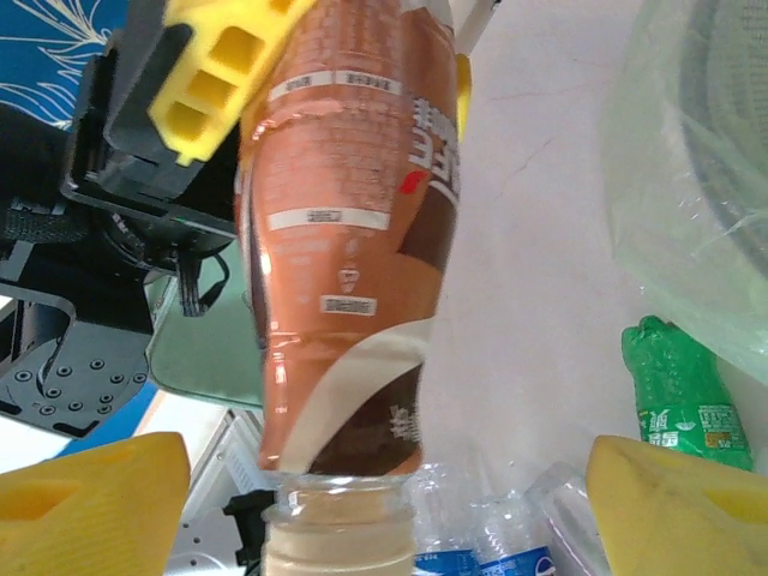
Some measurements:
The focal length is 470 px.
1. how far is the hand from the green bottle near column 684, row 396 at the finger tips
30.4 cm
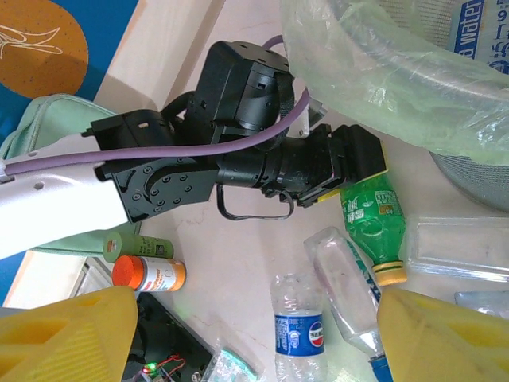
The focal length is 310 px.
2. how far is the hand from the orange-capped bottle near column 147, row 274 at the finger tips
41.0 cm
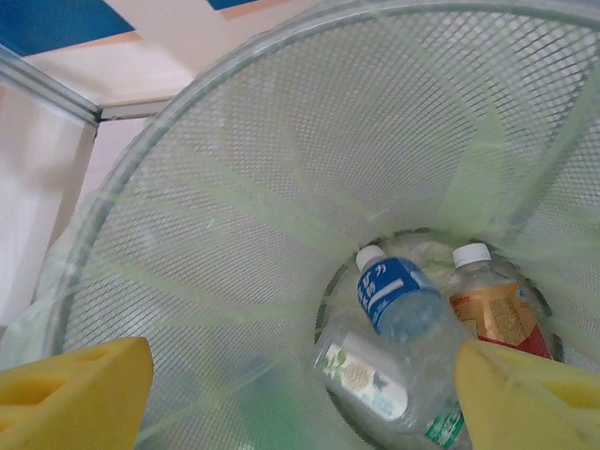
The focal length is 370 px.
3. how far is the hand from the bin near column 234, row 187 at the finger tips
13.0 cm
